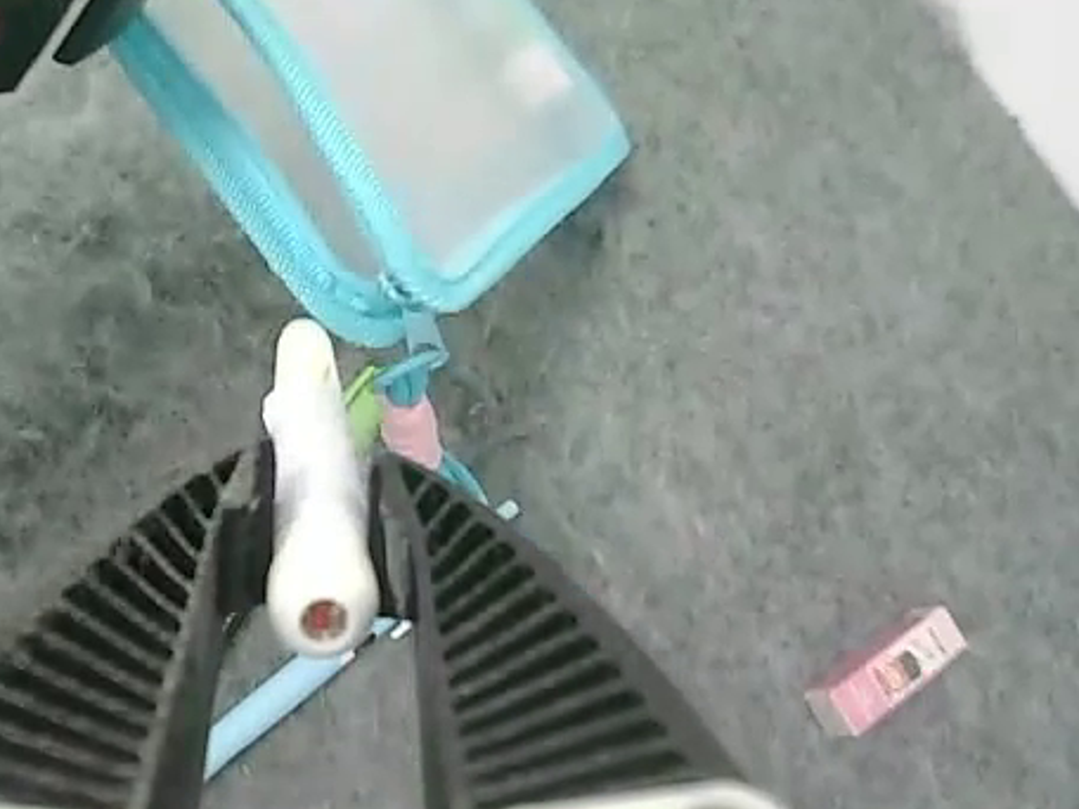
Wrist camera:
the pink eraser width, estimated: 0.020 m
